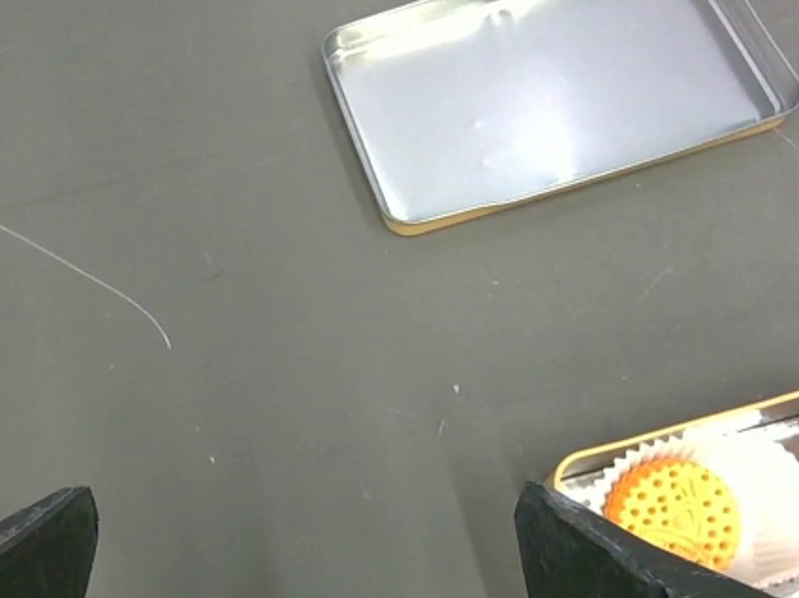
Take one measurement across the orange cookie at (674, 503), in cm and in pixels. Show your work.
Actual size ≈ 4.6 cm
Edges: (620, 476), (740, 536)
Size in pixels = √((740 − 620)² + (536 − 476)²) = 134 px
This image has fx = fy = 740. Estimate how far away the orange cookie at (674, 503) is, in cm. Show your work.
Depth = focal length × actual size ÷ size in pixels = 740 × 4.6 ÷ 134 = 25.4 cm
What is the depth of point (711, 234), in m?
0.314
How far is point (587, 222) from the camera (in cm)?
32.3
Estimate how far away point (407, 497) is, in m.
0.294
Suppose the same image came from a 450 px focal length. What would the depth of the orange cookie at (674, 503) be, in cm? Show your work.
Depth = focal length × actual size ÷ size in pixels = 450 × 4.6 ÷ 134 = 15.4 cm
